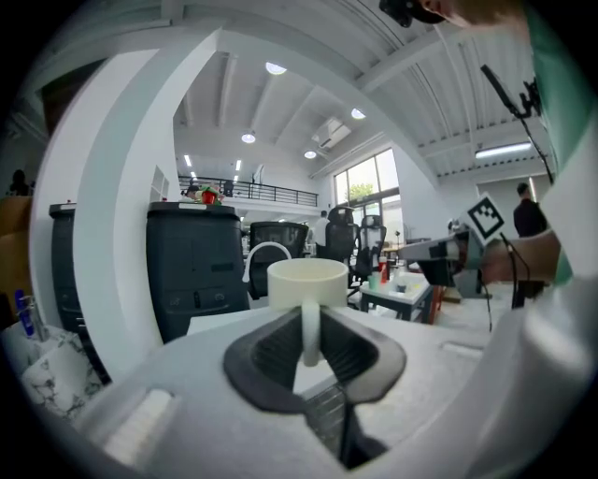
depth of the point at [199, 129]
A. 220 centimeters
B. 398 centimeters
B.
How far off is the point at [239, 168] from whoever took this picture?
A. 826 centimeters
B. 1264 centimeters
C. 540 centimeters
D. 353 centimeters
C.
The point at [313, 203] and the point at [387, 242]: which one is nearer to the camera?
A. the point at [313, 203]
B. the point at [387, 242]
B.
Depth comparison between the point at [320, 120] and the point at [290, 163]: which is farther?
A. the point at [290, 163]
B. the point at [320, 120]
A.
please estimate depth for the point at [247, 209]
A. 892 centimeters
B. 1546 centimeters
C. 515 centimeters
C.
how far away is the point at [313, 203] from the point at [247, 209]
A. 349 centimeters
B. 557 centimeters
A.
